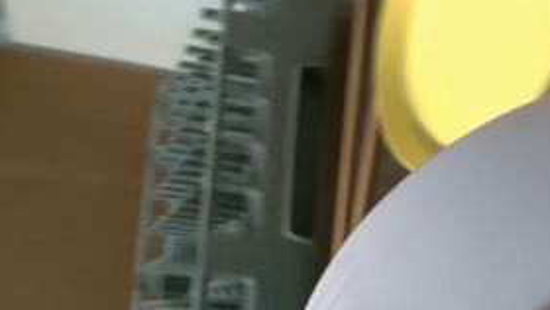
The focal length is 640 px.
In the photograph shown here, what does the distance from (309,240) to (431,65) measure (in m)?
0.19

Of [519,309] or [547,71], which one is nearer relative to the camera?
[519,309]

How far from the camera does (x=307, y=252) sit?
508 millimetres

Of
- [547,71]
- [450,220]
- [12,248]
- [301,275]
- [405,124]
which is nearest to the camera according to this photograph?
[450,220]

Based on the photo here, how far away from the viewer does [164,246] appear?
954mm

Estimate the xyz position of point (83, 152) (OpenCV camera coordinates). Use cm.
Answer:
(-33.9, -0.4, 113.3)

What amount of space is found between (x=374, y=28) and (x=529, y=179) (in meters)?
0.41

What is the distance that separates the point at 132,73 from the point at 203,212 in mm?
742

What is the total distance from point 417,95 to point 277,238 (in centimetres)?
17.7

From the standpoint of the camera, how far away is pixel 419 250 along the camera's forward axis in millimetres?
80

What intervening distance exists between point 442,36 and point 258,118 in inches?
7.66

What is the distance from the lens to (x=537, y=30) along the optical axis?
0.958 feet

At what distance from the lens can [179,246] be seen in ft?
3.11

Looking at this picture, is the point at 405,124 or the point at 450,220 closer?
the point at 450,220

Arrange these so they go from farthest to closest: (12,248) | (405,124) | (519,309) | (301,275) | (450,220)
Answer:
1. (12,248)
2. (301,275)
3. (405,124)
4. (450,220)
5. (519,309)

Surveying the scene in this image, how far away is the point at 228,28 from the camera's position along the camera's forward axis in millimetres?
540

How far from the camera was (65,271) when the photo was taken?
1.08m

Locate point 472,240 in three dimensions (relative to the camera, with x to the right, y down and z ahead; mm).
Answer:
(23, 10, 73)

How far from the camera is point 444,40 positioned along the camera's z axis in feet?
1.21

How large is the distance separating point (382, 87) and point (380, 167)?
2.34 inches

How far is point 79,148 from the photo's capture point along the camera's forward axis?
3.714ft

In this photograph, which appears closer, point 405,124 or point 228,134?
point 405,124

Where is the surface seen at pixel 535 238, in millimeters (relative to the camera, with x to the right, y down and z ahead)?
(27, 9, 64)
